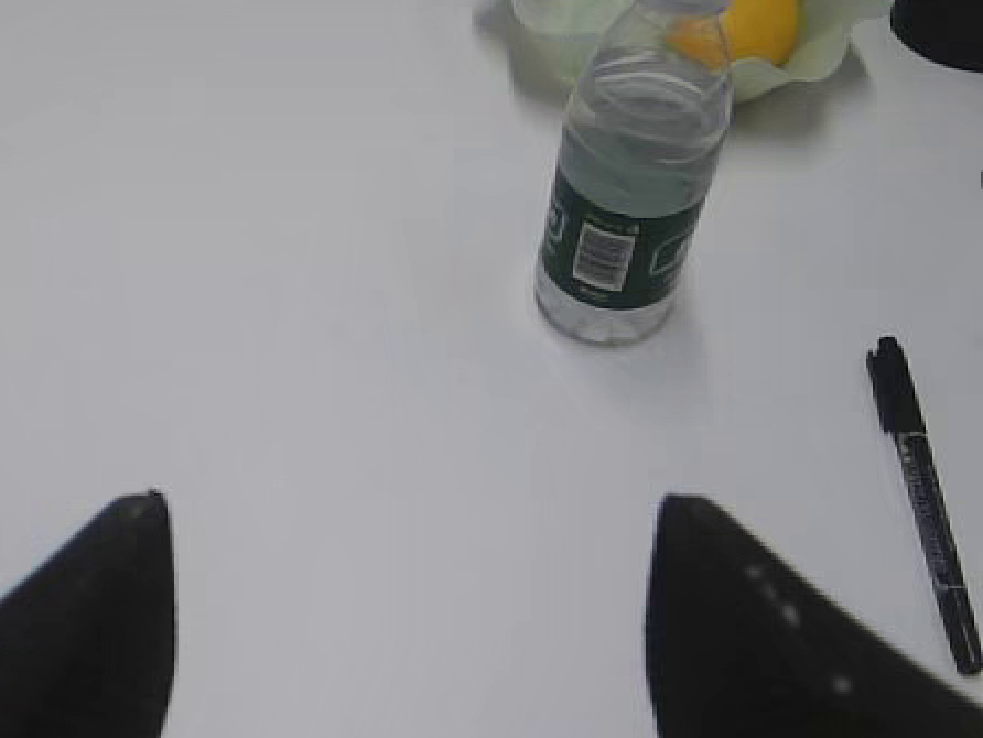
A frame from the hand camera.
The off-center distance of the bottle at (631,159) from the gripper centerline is 3in to the right.
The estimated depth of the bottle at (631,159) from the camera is 15in.
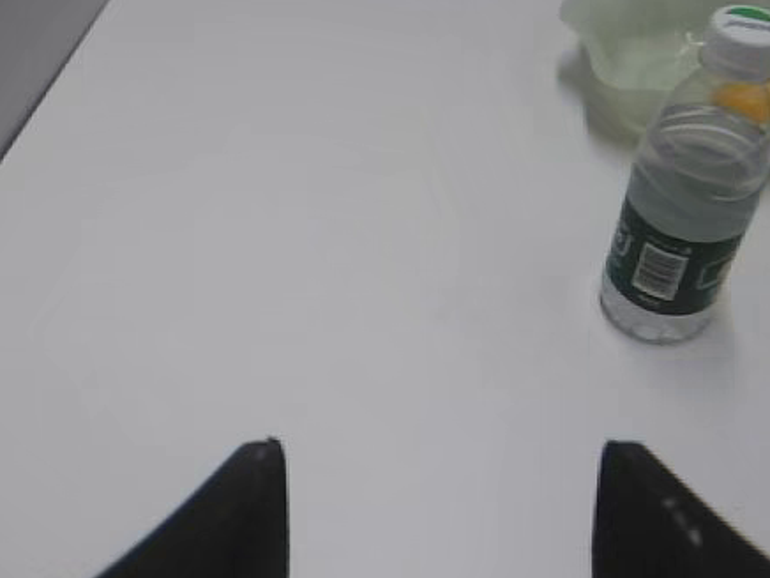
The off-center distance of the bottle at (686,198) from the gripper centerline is 4in to the right.
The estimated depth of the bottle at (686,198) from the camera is 15in.
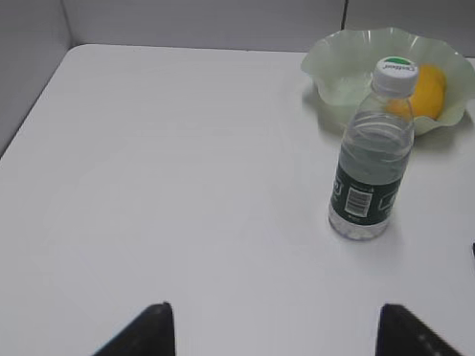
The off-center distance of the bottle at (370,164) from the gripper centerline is 3in to the right.
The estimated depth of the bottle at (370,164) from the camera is 15in.
